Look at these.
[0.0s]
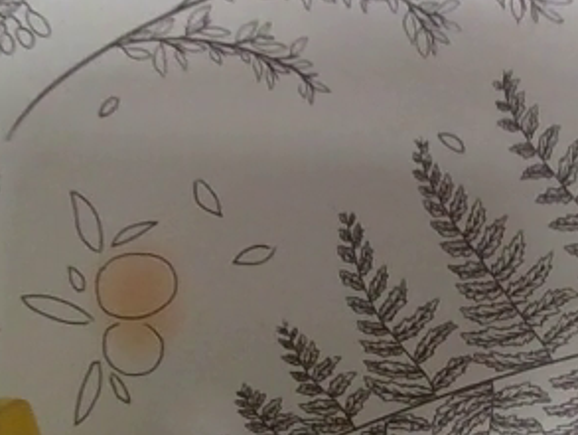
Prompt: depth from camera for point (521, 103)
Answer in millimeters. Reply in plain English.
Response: About 133 millimetres from the camera.

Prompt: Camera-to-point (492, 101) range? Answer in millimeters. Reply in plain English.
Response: Maybe 133 millimetres.

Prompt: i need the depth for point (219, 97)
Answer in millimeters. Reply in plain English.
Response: Approximately 133 millimetres.

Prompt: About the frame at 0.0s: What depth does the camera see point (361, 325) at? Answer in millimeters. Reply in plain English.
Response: 133 millimetres, roughly.

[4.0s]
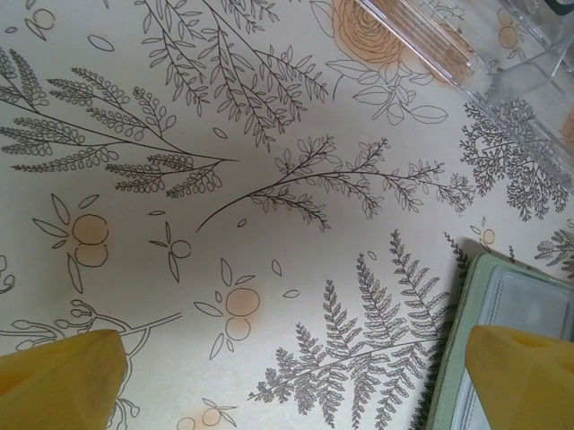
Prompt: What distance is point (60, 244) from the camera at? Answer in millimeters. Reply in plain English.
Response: Depth: 111 millimetres.

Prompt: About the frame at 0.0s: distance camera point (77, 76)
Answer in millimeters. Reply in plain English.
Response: It's roughly 133 millimetres from the lens.

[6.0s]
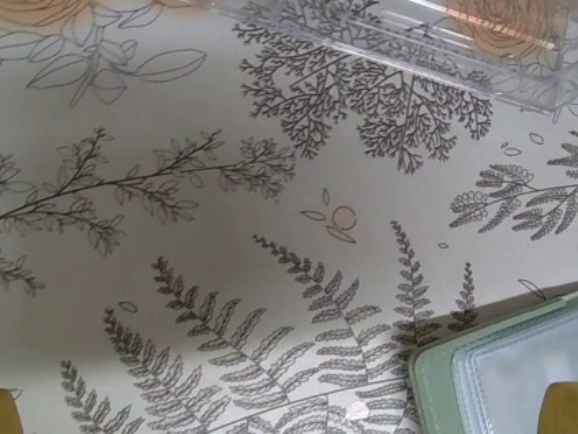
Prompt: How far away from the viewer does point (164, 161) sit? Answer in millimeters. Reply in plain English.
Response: I'd estimate 152 millimetres.

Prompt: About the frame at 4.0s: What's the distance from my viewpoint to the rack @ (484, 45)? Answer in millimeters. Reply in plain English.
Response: Close to 170 millimetres.

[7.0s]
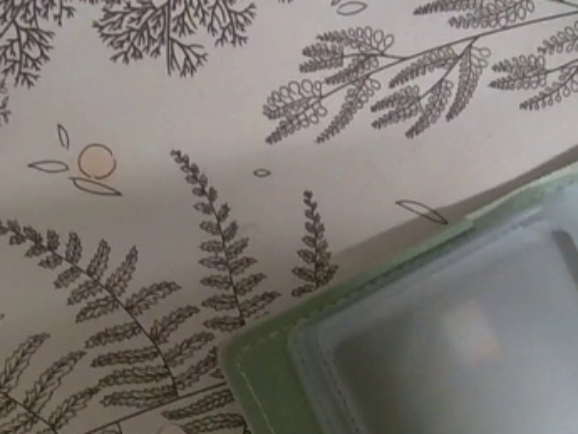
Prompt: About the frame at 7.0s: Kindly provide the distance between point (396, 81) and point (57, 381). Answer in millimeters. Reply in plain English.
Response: About 93 millimetres, straight-line.

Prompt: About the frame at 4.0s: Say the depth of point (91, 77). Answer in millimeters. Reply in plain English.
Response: About 114 millimetres from the camera.

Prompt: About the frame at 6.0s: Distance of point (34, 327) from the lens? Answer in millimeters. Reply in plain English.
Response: Close to 142 millimetres.

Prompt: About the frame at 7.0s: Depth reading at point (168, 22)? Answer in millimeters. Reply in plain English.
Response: Its depth is about 134 millimetres.

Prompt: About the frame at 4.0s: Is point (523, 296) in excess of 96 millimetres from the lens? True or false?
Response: true

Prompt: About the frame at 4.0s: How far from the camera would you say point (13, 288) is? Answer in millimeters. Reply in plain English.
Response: It's 107 millimetres away.

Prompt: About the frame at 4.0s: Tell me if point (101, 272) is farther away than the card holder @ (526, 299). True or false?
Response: false

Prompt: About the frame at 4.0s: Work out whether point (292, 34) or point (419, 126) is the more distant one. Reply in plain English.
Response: Point (419, 126) is deeper.

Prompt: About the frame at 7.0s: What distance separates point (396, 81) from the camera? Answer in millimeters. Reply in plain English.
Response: I'd say 141 millimetres.

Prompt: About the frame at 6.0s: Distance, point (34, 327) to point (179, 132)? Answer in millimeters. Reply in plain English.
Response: That's roughly 67 millimetres.

